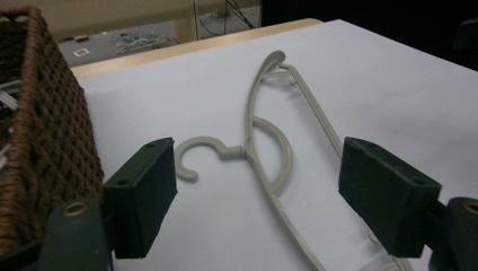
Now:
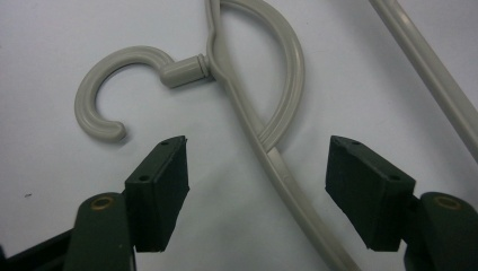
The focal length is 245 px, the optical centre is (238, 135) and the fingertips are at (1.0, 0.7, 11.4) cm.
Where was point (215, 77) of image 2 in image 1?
[247, 157]
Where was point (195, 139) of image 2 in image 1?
[233, 186]
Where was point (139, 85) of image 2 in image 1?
[205, 156]
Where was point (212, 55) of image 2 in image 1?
[247, 146]
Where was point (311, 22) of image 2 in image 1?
[299, 138]
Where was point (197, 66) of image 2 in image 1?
[239, 150]
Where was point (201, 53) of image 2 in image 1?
[241, 144]
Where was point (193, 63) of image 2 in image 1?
[236, 149]
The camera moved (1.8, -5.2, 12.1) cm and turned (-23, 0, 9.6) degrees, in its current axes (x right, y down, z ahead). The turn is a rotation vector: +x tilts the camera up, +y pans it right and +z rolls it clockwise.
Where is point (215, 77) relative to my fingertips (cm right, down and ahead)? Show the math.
Same point in image 1: (247, 157)
Lens distortion: small
Corrected for the turn = (247, 157) rotated by (23, 0, -9.6) degrees = (243, 55)
Shift in x = 243 - 215 = 28 px
Pixels from centre = 243 - 238 = 5 px
Depth = (focal length * move right - pixels from centre * move ahead) / shift = (245 * 1.8 - 5 * 12.1) / 28 = (441 - 60.5) / 28 = 380.5 / 28 = 13.6 cm
Right of the camera = (x - centre x) * depth / focal length = (215 - 238) * 13.6 / 245 = -1.3 cm
Down from the camera = (y - centre y) * depth / focal length = (77 - 135) * 13.6 / 245 = -3.2 cm
From the fingertips = (right, down, depth) - fingertips = (-1.3, -3.2, 13.6) - (1.0, 0.7, 11.4) = (-2.3, -3.9, 2.2) cm
Between the fingers? no
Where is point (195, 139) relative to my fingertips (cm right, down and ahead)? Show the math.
Same point in image 1: (233, 186)
Lens distortion: small
Corrected for the turn = (233, 186) rotated by (23, 0, -9.6) degrees = (233, 87)
Shift in y = 87 - 139 = -52 px
Pixels from centre = 87 - 135 = -48 px
Depth = (focal length * move down - pixels from centre * move ahead) / shift = (245 * (-5.2) - (-48) * 12.1) / (-52) = (-1274 - (-580.8)) / (-52) = -693.2 / (-52) = 13.3 cm
Right of the camera = (x - centre x) * depth / focal length = (195 - 238) * 13.3 / 245 = -2.3 cm
Down from the camera = (y - centre y) * depth / focal length = (139 - 135) * 13.3 / 245 = 0.2 cm
From the fingertips = (right, down, depth) - fingertips = (-2.3, 0.2, 13.3) - (1.0, 0.7, 11.4) = (-3.3, -0.5, 1.9) cm
Between the fingers? no
